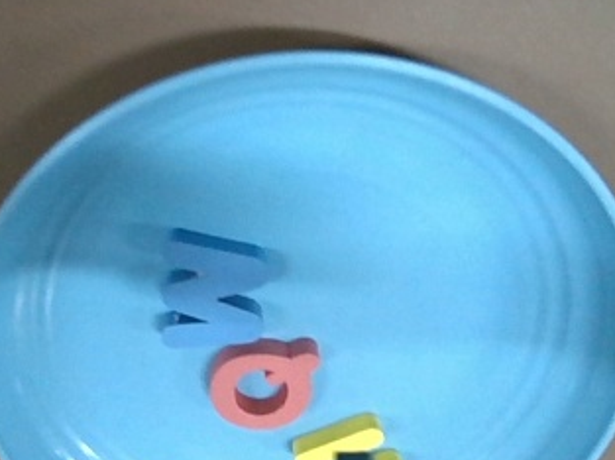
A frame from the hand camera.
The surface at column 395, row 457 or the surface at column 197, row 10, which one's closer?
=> The surface at column 197, row 10
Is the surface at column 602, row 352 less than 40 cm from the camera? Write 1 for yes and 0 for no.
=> 1
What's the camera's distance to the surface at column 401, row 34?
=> 20.6 cm
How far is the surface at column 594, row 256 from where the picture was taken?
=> 22.6 cm
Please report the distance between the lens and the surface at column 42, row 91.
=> 20.2 cm
